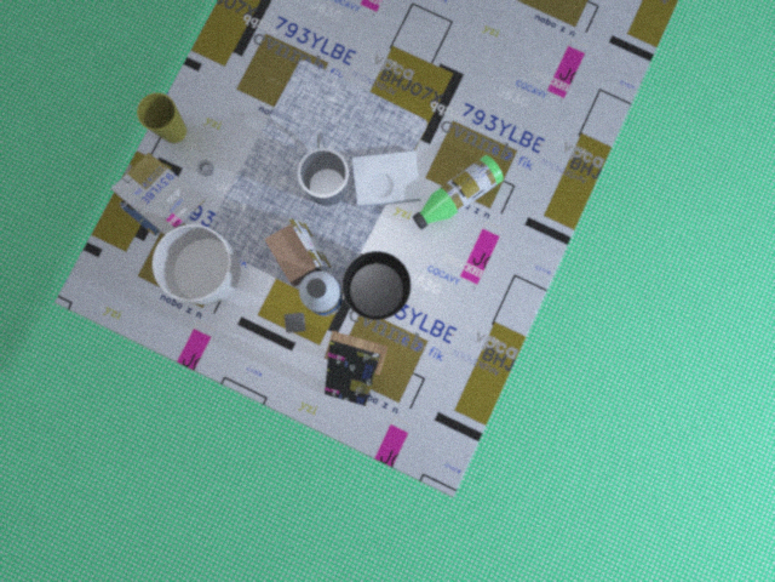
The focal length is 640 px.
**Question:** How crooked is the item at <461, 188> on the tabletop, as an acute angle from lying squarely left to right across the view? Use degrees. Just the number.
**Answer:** 36

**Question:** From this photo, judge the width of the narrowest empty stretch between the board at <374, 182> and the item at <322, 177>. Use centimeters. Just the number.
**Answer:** 1.3

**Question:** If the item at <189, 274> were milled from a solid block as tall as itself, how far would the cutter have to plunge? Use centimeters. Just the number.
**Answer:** 9.1

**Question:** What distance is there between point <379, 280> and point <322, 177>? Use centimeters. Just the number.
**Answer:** 21.6

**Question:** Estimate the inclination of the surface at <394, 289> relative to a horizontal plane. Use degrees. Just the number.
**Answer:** 0

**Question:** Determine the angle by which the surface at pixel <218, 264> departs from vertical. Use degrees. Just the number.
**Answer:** 90

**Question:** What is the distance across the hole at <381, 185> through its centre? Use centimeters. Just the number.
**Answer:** 4.4

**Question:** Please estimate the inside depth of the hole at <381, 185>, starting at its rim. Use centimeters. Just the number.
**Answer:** 0.4

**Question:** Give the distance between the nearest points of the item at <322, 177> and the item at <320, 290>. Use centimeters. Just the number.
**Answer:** 12.8

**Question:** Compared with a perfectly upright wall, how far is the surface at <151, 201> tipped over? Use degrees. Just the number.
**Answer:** 82

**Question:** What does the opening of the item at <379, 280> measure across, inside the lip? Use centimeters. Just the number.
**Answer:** 11.4

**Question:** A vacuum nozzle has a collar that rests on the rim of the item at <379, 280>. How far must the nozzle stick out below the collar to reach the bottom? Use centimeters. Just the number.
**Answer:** 7.0

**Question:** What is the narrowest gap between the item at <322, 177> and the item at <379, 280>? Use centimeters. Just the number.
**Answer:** 10.9

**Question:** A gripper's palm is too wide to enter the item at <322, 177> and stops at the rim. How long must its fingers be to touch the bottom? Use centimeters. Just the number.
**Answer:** 8.5

